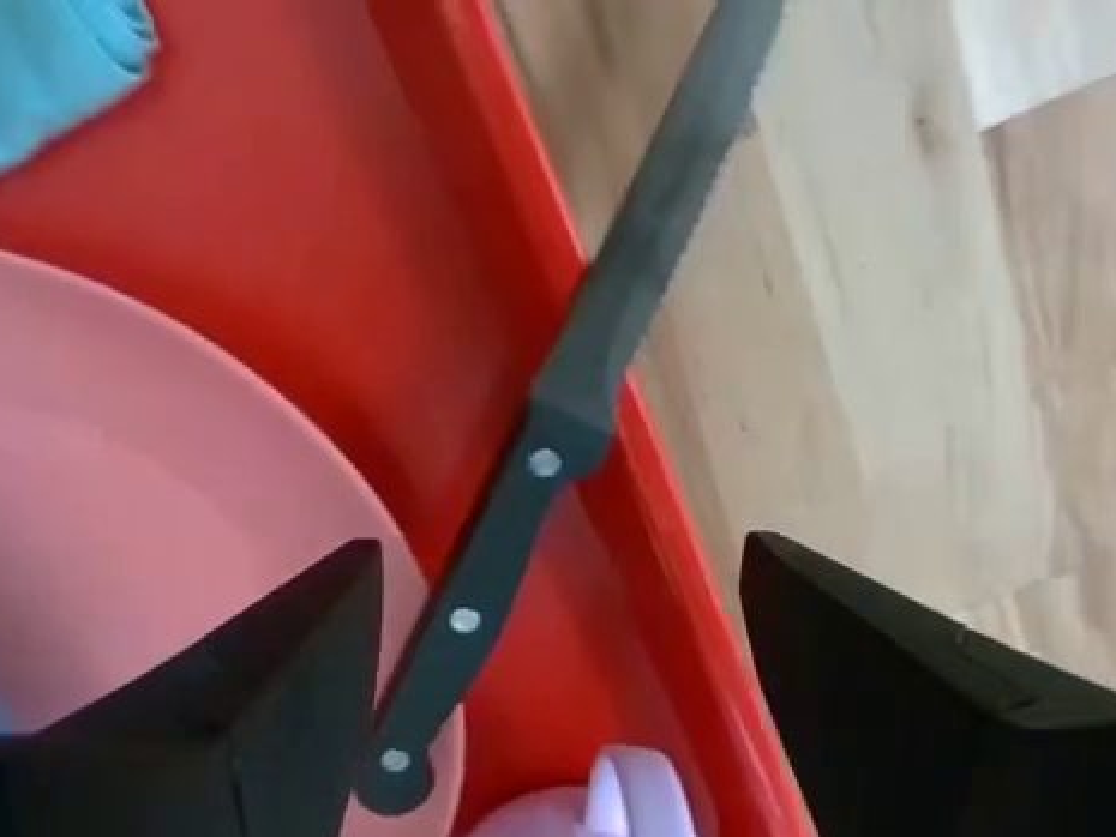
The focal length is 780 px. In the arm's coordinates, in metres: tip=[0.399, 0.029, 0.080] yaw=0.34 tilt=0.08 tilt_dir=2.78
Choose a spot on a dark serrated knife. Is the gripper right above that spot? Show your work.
Dark serrated knife: pixel (560, 444)
Spot straight below the gripper: (558, 463)
Gap right in the image: about 0.000 m
Gap up in the image: about 0.003 m
Image right, in the arm's axes = (cos(yaw), sin(yaw)) = (cos(0.34), sin(0.34)) = (0.943, 0.333)
Image up, in the arm's axes = (-sin(yaw), cos(yaw)) = (-0.333, 0.943)
Move = gap right * image right + gap up * image up = 0.000 * (0.943, 0.333) + 0.003 * (-0.333, 0.943) = (-0.001, 0.003) m
New position = tip + move = (0.399, 0.029) + (-0.001, 0.003) = (0.398, 0.032) m
Length of the move = sqrt((-0.001)^2 + 0.003^2) = 0.003 m
Lined up (within 0.02 m)? 0.003 < 0.02, so yes
